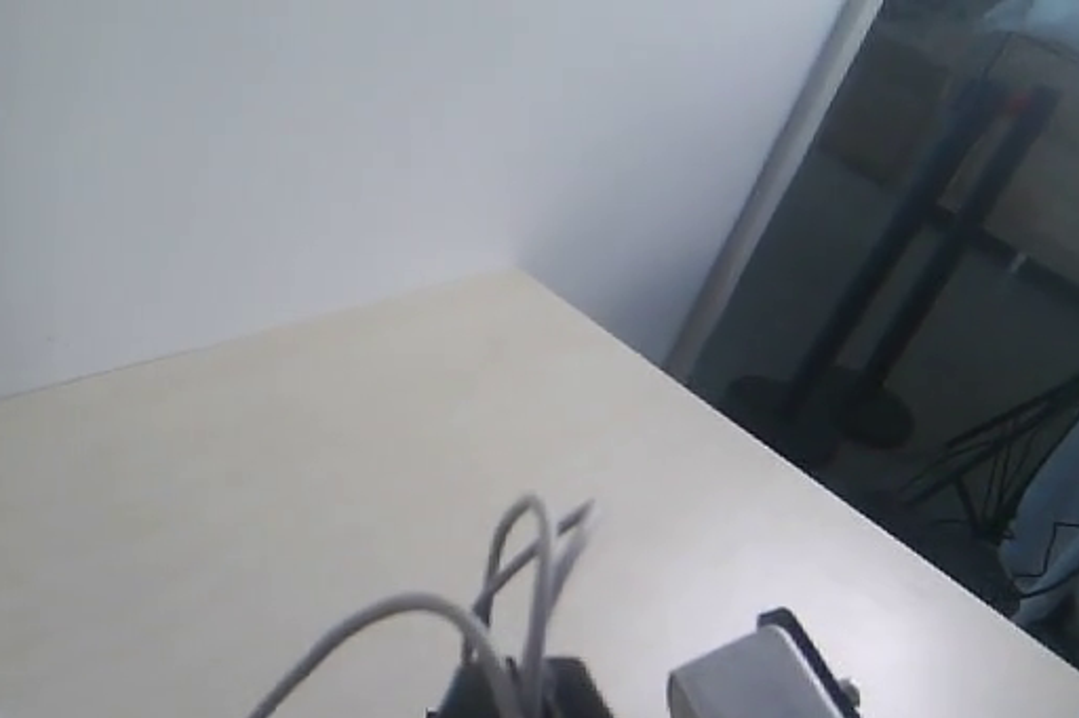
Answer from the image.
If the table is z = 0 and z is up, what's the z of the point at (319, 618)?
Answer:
0.0 cm
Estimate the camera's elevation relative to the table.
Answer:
50.4 cm
